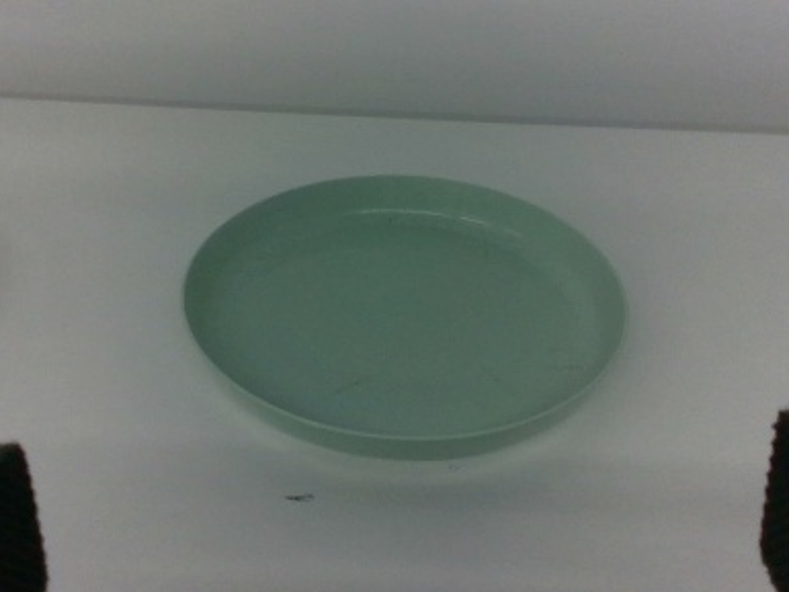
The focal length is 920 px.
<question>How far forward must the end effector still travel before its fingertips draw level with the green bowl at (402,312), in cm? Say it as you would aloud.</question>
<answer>twenty-eight centimetres</answer>
